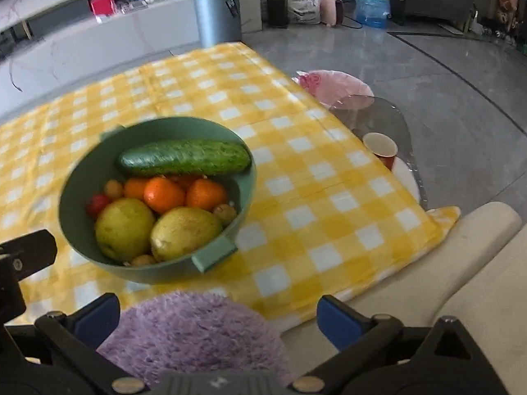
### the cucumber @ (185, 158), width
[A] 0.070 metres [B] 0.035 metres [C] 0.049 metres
B

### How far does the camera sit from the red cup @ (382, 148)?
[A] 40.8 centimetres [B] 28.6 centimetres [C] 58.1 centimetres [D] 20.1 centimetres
C

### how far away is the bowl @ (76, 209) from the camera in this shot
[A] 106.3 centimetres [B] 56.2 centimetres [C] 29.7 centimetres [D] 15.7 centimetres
C

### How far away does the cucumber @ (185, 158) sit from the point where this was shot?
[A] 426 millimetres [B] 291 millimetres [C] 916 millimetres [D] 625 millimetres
B

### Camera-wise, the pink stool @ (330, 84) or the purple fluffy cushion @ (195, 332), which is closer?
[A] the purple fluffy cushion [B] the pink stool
A

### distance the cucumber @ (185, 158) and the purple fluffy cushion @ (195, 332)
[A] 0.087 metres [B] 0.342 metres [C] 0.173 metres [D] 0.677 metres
C

